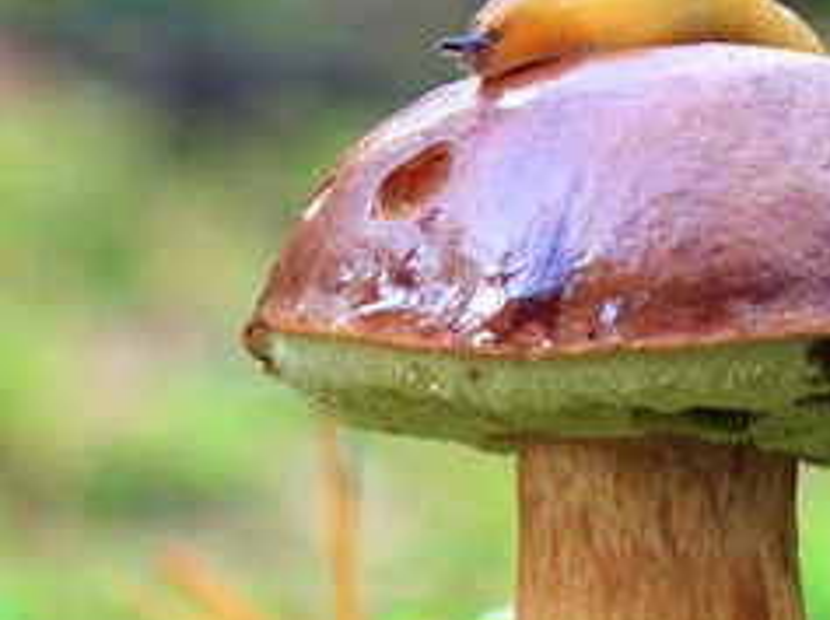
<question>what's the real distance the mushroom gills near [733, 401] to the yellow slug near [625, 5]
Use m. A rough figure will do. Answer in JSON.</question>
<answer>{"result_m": 0.03}</answer>
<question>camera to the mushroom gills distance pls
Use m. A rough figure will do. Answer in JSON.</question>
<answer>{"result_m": 0.24}</answer>
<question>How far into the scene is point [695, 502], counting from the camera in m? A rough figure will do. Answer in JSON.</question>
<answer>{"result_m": 0.26}</answer>
